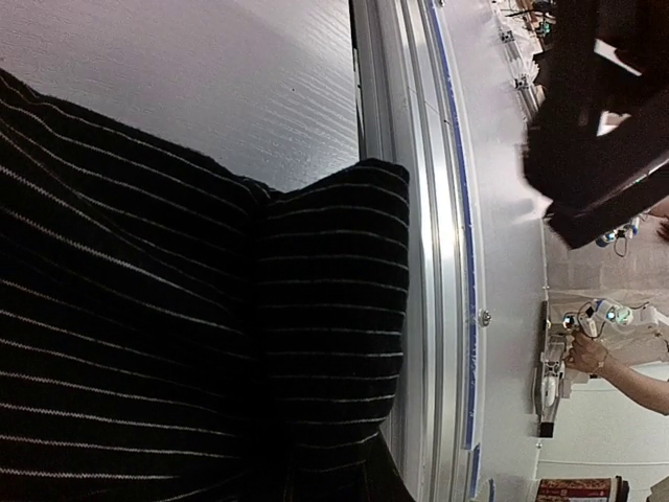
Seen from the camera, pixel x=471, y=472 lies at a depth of 62 mm.
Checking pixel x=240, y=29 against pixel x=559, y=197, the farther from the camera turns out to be pixel x=240, y=29.
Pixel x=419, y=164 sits 165 mm from the camera.
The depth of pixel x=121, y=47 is 71 mm.
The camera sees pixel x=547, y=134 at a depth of 64 mm.
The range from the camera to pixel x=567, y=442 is 1051 mm.
